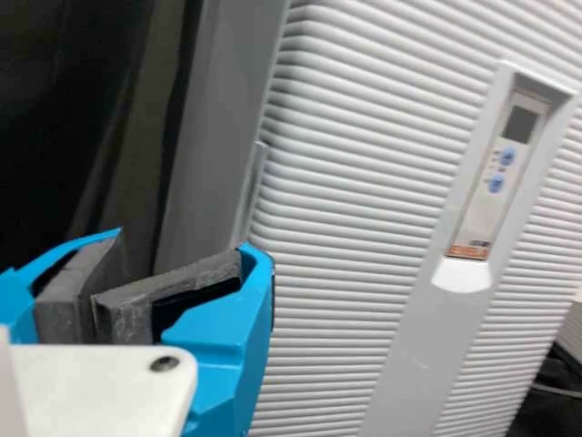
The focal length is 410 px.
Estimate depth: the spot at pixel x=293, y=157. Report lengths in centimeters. 21.8
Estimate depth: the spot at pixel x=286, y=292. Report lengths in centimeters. 24.7
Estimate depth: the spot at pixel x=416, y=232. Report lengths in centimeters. 26.2
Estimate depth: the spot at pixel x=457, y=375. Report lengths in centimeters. 33.3
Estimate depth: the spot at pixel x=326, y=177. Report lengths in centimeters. 22.8
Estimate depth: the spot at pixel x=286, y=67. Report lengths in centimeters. 20.9
